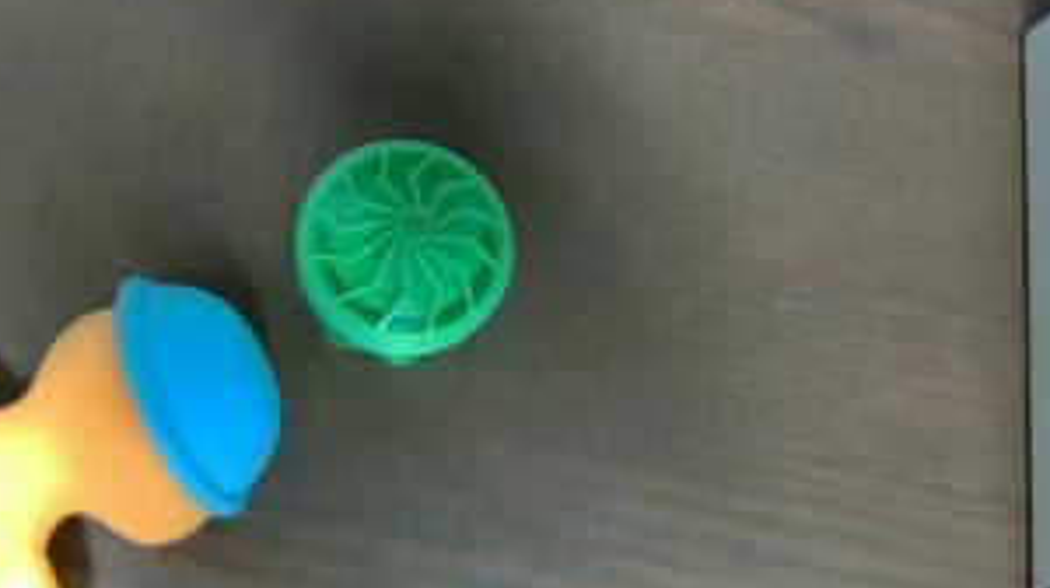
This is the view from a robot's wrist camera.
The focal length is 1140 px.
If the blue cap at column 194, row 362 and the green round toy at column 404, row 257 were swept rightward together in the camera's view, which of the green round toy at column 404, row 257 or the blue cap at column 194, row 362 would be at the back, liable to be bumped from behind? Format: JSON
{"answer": "the blue cap"}
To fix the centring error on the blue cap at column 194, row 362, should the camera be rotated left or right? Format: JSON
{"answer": "left"}
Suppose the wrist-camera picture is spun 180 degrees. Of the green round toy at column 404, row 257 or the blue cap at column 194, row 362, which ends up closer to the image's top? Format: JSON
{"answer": "the blue cap"}
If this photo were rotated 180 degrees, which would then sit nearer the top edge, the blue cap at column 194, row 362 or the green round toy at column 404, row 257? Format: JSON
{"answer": "the blue cap"}
